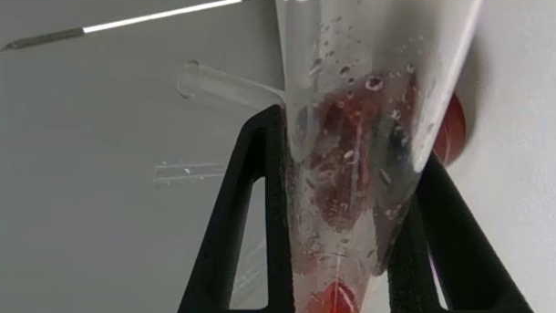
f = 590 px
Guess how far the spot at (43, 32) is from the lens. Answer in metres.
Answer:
0.366
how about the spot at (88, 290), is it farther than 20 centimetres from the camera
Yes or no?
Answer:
Yes
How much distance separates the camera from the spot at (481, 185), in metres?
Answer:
0.374
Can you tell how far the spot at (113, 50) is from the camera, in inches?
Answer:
15.7
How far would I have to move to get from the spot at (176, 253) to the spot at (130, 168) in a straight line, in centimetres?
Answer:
8.1
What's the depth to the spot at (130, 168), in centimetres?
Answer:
42.3
